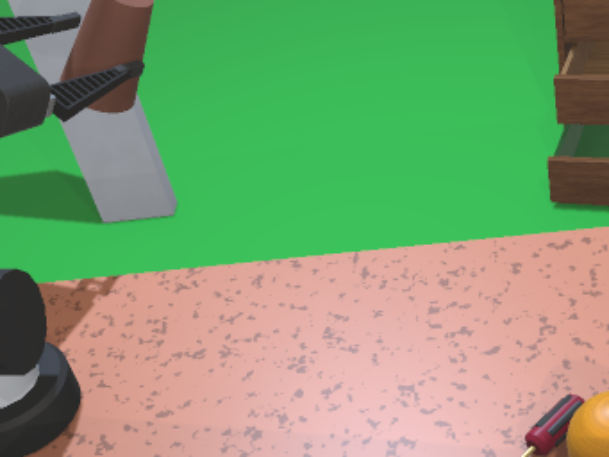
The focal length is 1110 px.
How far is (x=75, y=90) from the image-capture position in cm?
89.0

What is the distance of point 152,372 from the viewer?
79.9 centimetres

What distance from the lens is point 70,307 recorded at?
881 millimetres

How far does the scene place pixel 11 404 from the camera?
752 millimetres

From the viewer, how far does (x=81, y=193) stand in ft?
7.261

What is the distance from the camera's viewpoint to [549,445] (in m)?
0.650
